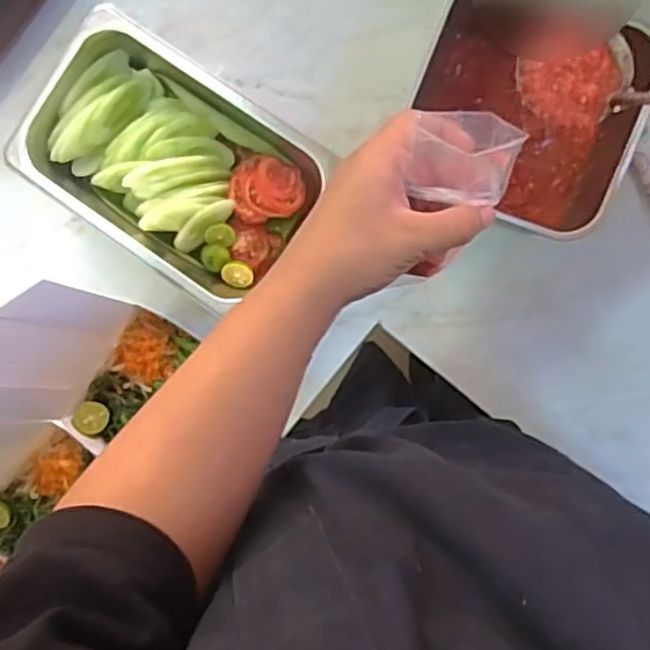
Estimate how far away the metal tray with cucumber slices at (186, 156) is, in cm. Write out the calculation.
Edges: (49, 78), (287, 240)
Real span ≈ 24.8 cm
Span in the image = √((287 - 49)² + (240 - 78)²) = 288 px
Focal length ≈ 700 px
Depth = focal length × real span / span in the image = 700 × 24.8 / 288 = 60.3 cm
